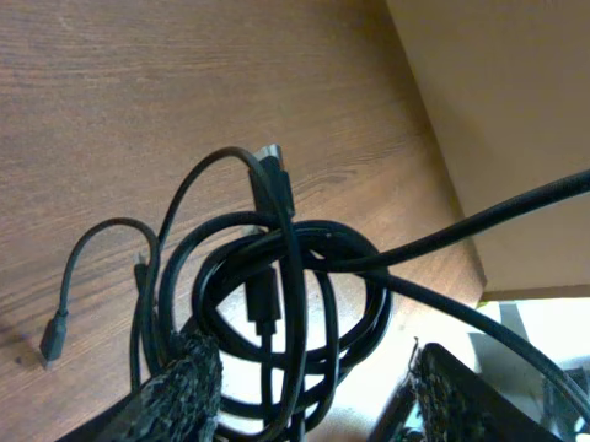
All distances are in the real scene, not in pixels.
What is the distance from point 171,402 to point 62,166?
301mm

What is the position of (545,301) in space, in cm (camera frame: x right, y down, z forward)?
(54.4, 17.5, 82.1)

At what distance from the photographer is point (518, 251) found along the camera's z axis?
840 mm

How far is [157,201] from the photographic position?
1.191 feet

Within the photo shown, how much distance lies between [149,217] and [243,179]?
11.9 cm

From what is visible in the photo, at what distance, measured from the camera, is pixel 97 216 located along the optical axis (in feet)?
1.07

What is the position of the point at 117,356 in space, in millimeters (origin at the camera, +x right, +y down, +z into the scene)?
(-134, 103, 312)

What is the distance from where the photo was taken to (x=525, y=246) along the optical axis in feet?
2.71

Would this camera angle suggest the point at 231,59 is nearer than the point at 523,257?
Yes

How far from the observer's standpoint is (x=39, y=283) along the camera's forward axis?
0.29 metres

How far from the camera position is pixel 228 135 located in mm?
438

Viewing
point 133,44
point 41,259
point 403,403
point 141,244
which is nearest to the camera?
point 41,259

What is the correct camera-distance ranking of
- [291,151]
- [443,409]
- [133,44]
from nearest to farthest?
[443,409], [133,44], [291,151]

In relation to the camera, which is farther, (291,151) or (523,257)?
(523,257)

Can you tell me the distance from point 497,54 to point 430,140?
207 millimetres

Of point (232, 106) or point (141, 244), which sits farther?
point (232, 106)

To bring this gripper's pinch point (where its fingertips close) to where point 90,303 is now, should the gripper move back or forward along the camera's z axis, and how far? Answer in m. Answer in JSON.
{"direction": "forward", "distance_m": 0.212}

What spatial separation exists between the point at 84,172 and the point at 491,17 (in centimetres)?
76.1

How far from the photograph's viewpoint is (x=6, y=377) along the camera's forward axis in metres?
0.26

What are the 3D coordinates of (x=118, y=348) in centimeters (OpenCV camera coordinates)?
(-13.3, 9.7, 31.4)

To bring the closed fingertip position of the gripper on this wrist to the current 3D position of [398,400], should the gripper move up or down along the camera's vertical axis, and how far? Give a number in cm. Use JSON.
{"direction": "down", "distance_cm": 22.2}

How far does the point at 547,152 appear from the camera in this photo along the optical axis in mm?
740

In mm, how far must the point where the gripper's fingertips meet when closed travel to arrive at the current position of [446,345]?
677

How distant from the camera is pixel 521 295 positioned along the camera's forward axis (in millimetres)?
849

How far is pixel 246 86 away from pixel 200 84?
0.07m

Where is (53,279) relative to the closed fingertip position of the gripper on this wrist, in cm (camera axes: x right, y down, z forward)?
(-17.7, 0.7, 19.9)

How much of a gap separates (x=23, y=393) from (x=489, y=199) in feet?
2.79
